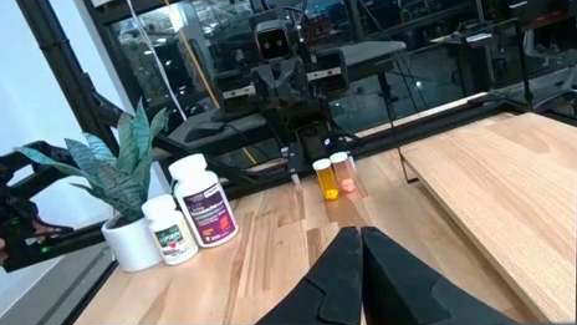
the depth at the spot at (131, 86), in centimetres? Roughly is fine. roughly 358cm
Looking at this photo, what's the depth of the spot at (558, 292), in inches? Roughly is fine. roughly 10in
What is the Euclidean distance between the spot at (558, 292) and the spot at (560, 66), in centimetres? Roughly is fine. roughly 371cm
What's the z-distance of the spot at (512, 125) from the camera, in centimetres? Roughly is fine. roughly 53cm
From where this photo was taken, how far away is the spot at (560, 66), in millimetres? roughly 3174mm
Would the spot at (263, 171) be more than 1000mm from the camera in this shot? no
